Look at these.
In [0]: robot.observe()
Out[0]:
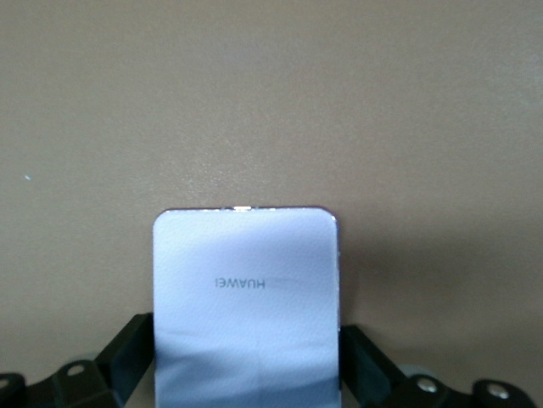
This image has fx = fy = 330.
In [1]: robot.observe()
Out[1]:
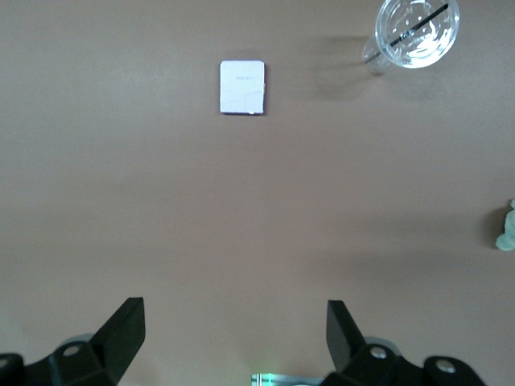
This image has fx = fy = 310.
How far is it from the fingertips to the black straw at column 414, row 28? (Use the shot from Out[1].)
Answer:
Around 38.7 centimeters to the black straw at column 414, row 28.
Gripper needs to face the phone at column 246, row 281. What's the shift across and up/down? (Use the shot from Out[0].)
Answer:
Move the gripper 0.0 centimeters left and 3.3 centimeters up.
